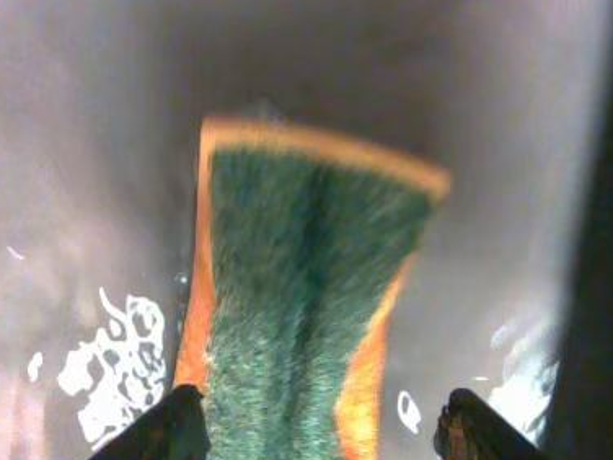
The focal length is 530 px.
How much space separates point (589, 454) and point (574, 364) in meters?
0.029

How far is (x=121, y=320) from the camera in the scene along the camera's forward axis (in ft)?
0.446

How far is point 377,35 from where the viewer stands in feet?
0.416

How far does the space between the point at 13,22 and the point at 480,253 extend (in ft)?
0.412

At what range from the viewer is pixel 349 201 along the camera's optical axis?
0.410 ft

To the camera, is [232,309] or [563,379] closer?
[232,309]

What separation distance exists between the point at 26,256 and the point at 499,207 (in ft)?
0.392

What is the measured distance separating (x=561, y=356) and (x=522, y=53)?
83 millimetres

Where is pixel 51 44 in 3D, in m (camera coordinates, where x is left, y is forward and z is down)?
(0.059, 0.123, -0.043)

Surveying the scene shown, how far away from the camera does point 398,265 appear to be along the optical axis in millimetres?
133

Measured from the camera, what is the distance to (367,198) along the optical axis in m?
0.126

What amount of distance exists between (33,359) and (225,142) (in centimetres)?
7.5

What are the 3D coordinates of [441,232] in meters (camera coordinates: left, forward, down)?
(-0.035, 0.137, 0.001)

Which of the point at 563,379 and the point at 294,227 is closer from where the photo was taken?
the point at 294,227

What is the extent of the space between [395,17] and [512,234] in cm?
6.3

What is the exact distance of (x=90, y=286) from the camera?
0.439ft

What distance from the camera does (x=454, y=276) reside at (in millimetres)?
139

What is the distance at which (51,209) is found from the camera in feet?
0.426

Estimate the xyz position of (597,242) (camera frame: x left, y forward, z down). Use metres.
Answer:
(-0.078, 0.139, 0.003)

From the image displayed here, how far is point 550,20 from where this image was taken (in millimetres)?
128
